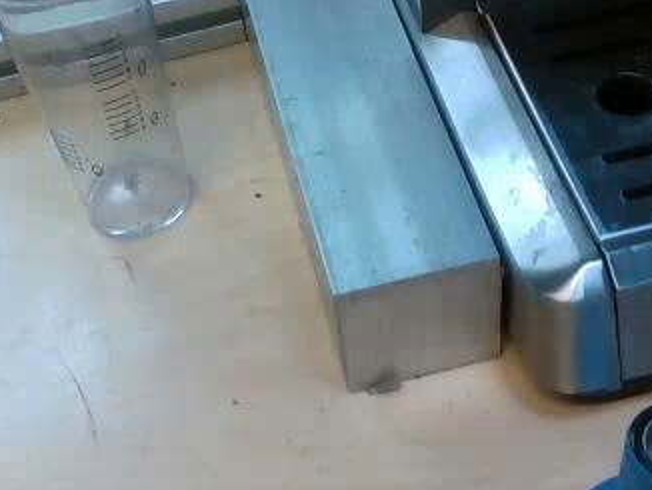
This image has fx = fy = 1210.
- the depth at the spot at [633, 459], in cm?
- About 29.5 cm.
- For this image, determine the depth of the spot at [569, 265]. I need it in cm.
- About 34.6 cm.
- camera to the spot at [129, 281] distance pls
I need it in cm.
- About 43.2 cm.
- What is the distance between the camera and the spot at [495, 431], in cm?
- About 37.6 cm.
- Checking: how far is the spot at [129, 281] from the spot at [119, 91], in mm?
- About 74 mm.
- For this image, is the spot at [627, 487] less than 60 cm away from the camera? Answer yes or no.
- Yes.
